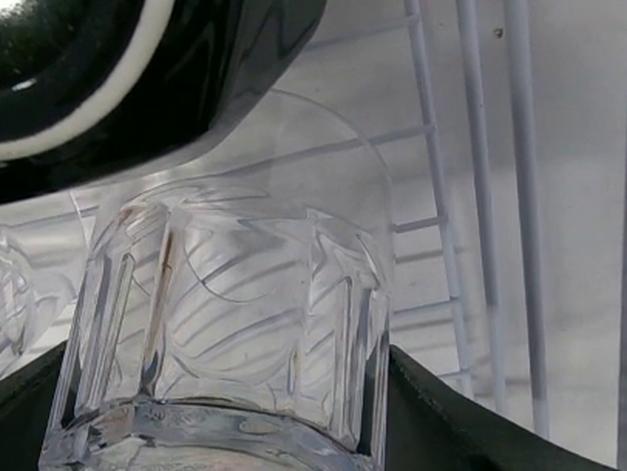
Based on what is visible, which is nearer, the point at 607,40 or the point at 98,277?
the point at 98,277

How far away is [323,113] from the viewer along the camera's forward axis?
0.642 ft

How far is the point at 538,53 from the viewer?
188 mm

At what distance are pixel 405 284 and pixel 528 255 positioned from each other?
0.044 meters

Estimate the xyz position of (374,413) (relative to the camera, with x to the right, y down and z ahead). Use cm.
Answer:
(1.2, 3.4, 11.4)

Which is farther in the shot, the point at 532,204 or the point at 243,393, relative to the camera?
the point at 532,204

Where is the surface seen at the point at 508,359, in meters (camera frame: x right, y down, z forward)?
(0.076, 0.049, 0.242)

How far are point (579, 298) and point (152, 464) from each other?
179 millimetres

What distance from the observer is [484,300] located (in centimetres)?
22.9

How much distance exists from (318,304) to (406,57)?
0.337ft

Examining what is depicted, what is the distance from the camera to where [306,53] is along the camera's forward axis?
0.187 meters

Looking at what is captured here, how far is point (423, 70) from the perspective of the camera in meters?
0.190

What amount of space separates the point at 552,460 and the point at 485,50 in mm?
137

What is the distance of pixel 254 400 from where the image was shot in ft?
0.331

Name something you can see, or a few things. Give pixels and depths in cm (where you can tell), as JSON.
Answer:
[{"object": "black mug", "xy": [27, 33], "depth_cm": 5.6}, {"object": "clear faceted tumbler", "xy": [221, 403]}]

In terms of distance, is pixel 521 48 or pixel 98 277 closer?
pixel 98 277

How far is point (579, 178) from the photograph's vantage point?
0.676 ft

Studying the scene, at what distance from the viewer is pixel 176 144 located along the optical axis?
0.065 m
